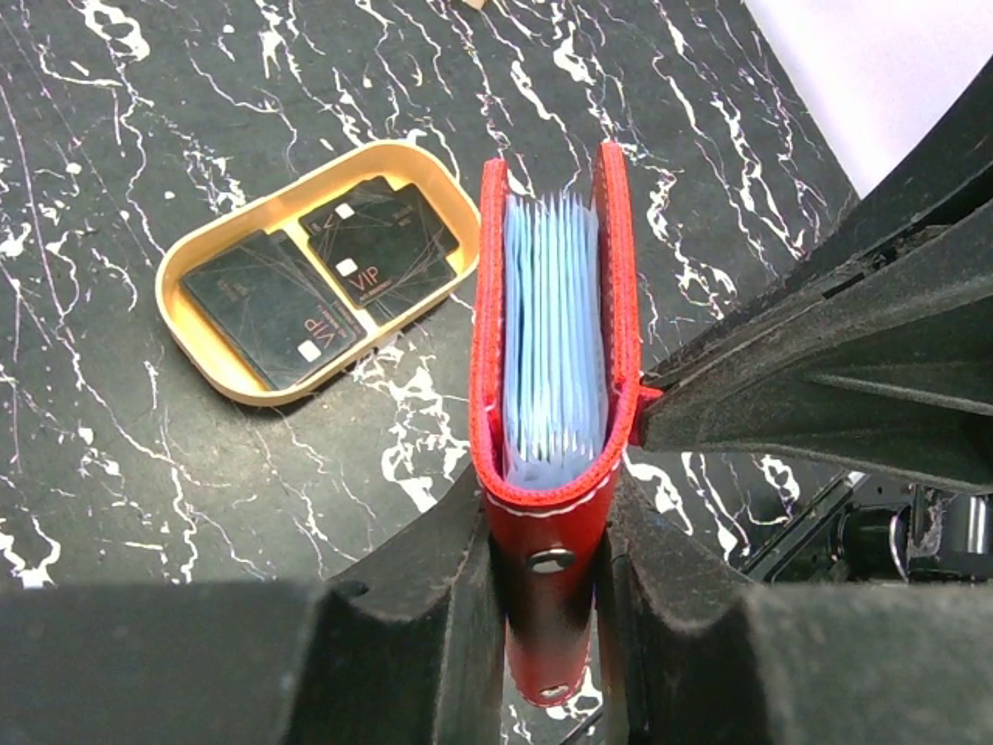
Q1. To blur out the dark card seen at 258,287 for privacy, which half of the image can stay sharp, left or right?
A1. right

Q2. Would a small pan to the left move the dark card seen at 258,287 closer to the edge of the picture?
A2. no

